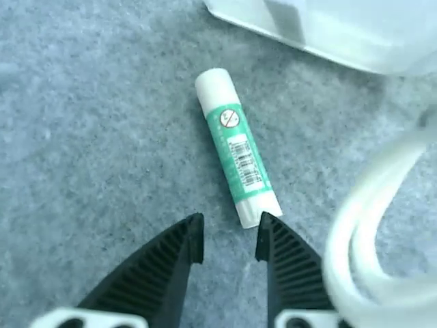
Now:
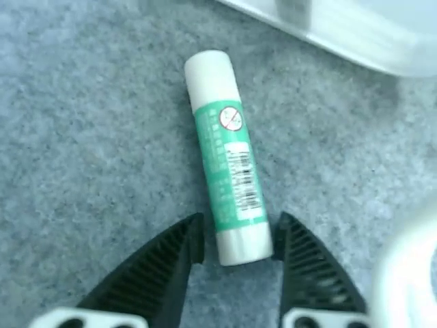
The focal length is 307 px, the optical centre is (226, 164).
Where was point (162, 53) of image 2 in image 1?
[174, 59]
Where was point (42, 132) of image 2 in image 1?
[91, 125]
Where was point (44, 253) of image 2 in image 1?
[101, 211]
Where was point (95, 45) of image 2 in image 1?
[121, 58]
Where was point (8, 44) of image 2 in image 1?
[57, 65]
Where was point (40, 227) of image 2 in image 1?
[96, 193]
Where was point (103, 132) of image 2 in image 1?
[134, 121]
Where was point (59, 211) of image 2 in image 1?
[108, 180]
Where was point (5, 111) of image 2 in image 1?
[61, 114]
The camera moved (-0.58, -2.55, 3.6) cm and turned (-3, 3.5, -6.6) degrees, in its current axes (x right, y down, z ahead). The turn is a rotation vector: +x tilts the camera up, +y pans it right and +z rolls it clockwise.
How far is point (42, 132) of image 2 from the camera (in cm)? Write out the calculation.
In image 1: (91, 125)
Lens distortion: small
With the camera's turn undone = (91, 125) rotated by (3, -3.5, 6.6) degrees = (73, 90)
Shift in y = 90 − 132 = -42 px
Pixels from centre = 90 − 164 = -74 px
Depth = (focal length × move down − pixels from centre × move ahead) ÷ shift = (307 × (-2.55) − (-74) × 3.6) ÷ (-42) = (-782.85 − (-266.4)) ÷ (-42) = -516.45 ÷ (-42) = 12.3 cm
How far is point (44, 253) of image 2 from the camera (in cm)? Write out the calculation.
In image 1: (101, 211)
Lens distortion: small
With the camera's turn undone = (101, 211) rotated by (3, -3.5, 6.6) degrees = (76, 180)
Shift in y = 180 − 253 = -73 px
Pixels from centre = 180 − 164 = 16 px
Depth = (focal length × move down − pixels from centre × move ahead) ÷ shift = (307 × (-2.55) − 16 × 3.6) ÷ (-73) = (-782.85 − 57.6) ÷ (-73) = -840.45 ÷ (-73) = 11.5 cm
